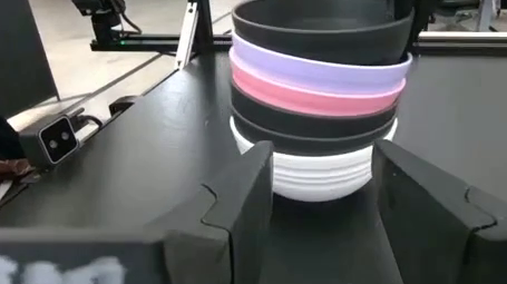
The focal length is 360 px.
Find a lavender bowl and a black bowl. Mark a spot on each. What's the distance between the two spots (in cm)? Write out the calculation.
Lavender bowl: at (299, 72), depth ≈ 23.6 cm
Black bowl: at (293, 124), depth ≈ 25.2 cm
Difference across the image ≈ 3.5 cm
Depth difference = 25.2 - 23.6 = 1.6 cm
Total distance = √(difference across the image² + depth difference²) = √(3.5² + 1.6²) = 3.8 cm
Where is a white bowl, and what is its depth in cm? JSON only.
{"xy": [313, 179], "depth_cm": 26.4}
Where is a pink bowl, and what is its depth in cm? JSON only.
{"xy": [299, 100], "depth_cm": 24.3}
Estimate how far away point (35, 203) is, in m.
0.345
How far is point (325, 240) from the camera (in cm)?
28.9
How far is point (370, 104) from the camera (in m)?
0.247
